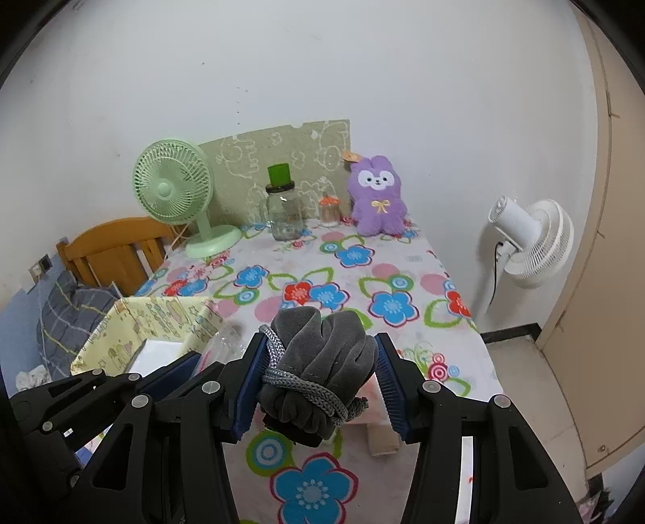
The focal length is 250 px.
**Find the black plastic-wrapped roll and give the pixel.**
not in view

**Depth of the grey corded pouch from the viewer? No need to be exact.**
0.09 m

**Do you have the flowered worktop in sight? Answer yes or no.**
yes

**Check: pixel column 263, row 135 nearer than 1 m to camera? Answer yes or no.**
yes

